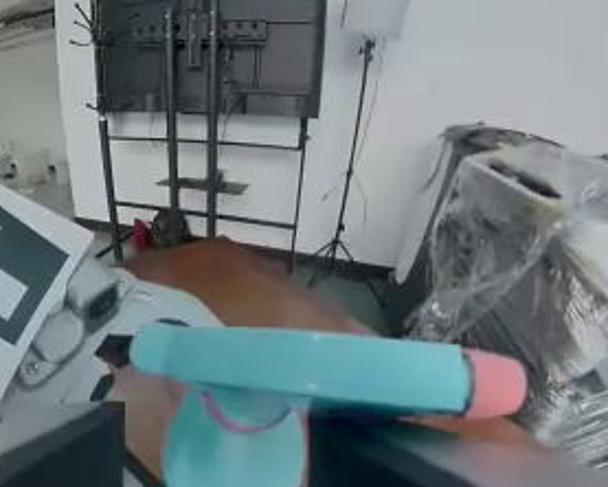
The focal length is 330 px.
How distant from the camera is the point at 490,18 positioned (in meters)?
1.40

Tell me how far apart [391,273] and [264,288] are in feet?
4.59

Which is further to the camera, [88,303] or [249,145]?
[249,145]

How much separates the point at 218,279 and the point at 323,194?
119.8 cm

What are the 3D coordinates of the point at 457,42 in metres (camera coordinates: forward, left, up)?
(1.443, -0.769, 0.930)

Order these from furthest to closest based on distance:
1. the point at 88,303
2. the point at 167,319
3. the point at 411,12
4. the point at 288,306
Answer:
the point at 411,12 > the point at 288,306 > the point at 167,319 > the point at 88,303

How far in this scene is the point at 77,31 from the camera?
1.55 metres

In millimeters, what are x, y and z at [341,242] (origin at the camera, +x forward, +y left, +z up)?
(1853, -205, 6)

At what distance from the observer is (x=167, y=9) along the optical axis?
119.2 cm

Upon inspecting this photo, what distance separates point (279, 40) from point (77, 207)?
1853mm

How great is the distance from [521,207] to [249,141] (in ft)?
4.44

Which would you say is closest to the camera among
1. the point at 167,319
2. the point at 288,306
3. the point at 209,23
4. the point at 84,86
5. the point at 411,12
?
the point at 167,319

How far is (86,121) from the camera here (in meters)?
1.79

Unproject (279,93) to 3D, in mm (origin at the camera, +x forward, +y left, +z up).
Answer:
(1430, 88, 678)

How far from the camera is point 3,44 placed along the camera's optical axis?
259.3 centimetres

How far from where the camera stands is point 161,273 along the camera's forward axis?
62.7 centimetres

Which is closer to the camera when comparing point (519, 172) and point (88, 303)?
point (88, 303)

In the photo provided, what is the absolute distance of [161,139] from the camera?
160.8 cm

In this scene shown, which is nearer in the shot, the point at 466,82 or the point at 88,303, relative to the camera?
the point at 88,303

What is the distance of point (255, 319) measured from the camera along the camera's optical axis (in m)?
0.55

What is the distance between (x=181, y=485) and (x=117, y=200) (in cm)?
207.0

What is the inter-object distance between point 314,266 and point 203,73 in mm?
1193

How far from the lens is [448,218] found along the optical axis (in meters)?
0.73
